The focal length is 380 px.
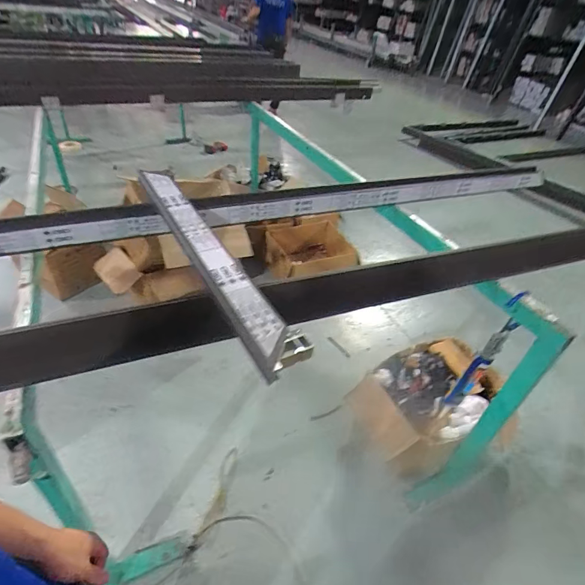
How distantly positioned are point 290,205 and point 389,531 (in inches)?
45.30

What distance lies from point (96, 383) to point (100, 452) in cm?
33.0

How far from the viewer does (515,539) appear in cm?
139.9

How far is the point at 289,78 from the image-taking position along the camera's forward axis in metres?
2.128

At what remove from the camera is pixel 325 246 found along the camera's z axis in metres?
2.486

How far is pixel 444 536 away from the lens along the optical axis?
133.9 centimetres

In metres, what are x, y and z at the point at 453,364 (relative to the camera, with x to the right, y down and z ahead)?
(0.678, 0.304, 1.607)

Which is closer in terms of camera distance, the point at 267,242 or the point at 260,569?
the point at 260,569

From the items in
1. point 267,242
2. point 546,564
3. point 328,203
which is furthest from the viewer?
point 267,242

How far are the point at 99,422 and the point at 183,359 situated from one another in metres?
0.412

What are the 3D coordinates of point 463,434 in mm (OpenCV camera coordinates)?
(587, 490, 1313)

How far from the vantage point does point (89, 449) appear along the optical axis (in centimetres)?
143.6

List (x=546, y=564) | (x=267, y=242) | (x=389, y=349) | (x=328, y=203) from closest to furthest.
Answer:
(x=328, y=203)
(x=546, y=564)
(x=389, y=349)
(x=267, y=242)

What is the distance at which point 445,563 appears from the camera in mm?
1278

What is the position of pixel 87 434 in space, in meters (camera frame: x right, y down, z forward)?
(-0.796, 0.552, 1.481)

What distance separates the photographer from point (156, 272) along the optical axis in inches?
72.59

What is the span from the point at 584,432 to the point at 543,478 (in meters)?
0.326

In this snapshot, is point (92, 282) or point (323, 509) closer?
point (323, 509)

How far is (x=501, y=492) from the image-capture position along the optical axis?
4.899 feet

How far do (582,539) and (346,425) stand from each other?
37.55 inches

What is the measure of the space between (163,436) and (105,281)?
85.0 centimetres

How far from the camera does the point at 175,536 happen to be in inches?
49.84

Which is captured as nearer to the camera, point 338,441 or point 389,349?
point 338,441
